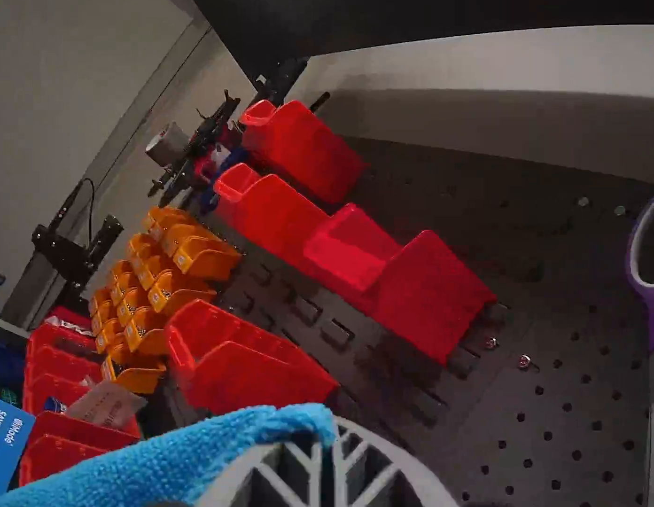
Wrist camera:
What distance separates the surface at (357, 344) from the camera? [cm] 48.9 cm
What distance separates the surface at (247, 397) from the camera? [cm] 41.4 cm
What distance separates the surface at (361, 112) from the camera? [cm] 99.9 cm
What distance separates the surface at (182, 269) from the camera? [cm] 72.2 cm
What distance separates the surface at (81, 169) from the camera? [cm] 236.8 cm
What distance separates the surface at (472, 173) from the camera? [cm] 51.2 cm
